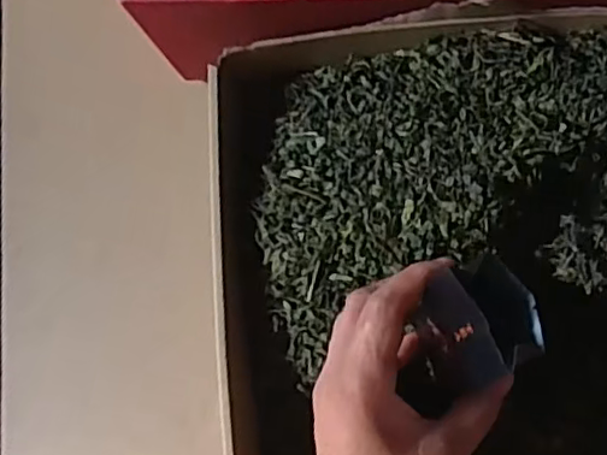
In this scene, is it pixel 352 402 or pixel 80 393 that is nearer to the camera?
pixel 352 402

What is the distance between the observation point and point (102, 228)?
0.55 metres

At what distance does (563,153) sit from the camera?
1.277 ft

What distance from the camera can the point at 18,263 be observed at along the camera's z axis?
0.55m

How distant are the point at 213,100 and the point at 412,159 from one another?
0.412 ft

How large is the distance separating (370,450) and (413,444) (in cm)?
2.0

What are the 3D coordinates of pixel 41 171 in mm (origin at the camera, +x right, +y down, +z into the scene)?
(-174, -38, 561)

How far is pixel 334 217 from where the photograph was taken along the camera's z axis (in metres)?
0.42

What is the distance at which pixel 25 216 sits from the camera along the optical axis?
0.56 m

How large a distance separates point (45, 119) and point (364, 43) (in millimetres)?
245

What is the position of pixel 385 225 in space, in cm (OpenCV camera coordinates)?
(5.0, -0.1, 40.9)

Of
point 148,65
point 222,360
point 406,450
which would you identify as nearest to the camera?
point 406,450

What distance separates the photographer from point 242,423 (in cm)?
41.3

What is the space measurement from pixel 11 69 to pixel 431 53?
31.6 cm

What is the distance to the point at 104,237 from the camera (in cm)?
54.9

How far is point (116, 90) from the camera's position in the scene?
0.57 m

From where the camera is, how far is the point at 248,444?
0.41m

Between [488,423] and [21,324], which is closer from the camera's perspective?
[488,423]

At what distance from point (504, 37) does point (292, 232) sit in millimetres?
180

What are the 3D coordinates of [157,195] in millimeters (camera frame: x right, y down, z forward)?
(-98, -22, 549)

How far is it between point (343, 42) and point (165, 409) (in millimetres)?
277

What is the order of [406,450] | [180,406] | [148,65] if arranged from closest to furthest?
[406,450], [180,406], [148,65]
